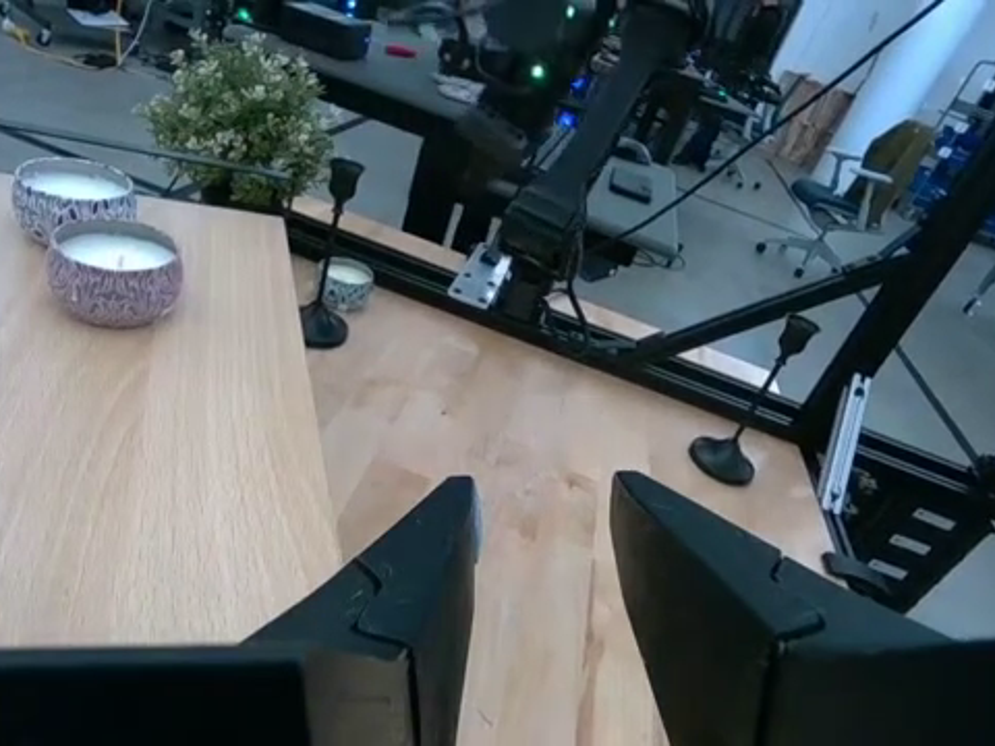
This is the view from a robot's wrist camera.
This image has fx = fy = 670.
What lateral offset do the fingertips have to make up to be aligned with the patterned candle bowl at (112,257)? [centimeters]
left 19.3 cm
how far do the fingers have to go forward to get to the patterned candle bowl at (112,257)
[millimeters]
238 mm
